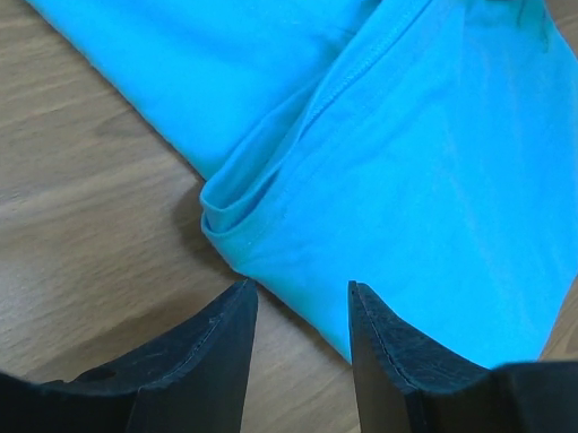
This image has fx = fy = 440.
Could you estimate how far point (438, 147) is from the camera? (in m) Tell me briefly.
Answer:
From where the picture was taken, point (438, 147) is about 0.214 m away.
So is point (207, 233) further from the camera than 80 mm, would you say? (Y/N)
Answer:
Y
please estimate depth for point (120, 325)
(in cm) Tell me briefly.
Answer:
Point (120, 325) lies at roughly 16.4 cm from the camera.
